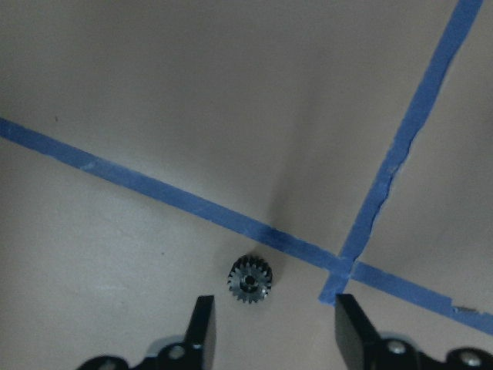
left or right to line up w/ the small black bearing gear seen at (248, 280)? Pretty sure it's left.
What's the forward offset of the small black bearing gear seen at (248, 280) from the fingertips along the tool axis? Estimated 0.8 inches.
